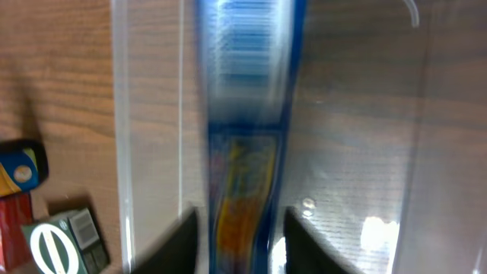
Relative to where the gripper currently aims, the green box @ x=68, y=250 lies 15 centimeters left and 11 centimeters down.
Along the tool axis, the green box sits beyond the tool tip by 8 centimeters.
